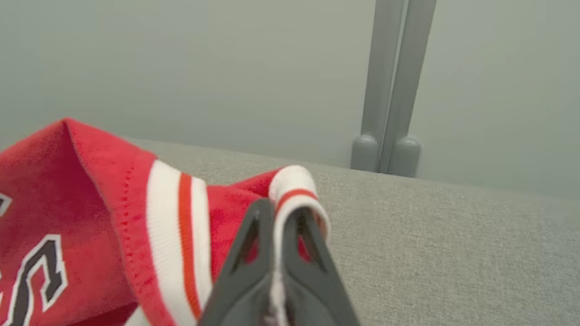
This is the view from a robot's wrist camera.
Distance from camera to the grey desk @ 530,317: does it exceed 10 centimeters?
yes
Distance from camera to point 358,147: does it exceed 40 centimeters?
yes
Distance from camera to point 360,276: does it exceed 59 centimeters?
no
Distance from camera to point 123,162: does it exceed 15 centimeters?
no
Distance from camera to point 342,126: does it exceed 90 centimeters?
no
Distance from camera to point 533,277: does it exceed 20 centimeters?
yes
